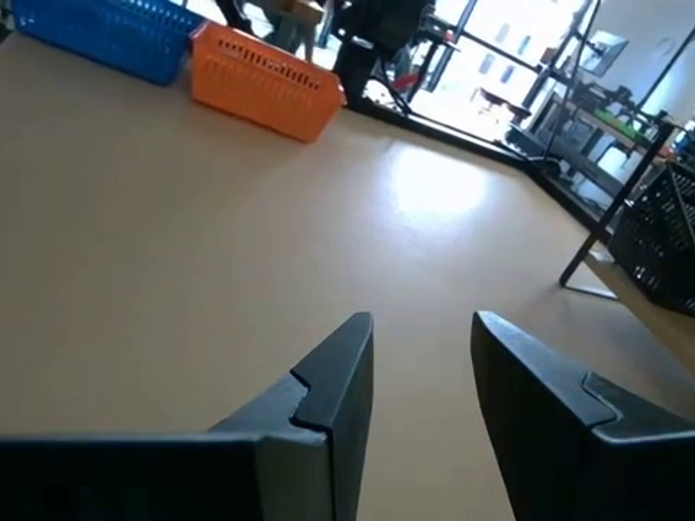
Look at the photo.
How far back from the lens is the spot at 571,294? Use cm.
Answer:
46.1 centimetres or so.
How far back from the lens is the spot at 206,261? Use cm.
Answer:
28.8 centimetres or so.
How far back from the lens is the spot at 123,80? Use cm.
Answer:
44.2 centimetres or so.
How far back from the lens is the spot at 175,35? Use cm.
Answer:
43.9 centimetres or so.
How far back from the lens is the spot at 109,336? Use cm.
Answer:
22.0 centimetres or so.
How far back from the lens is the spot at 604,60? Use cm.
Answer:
368.3 centimetres or so.
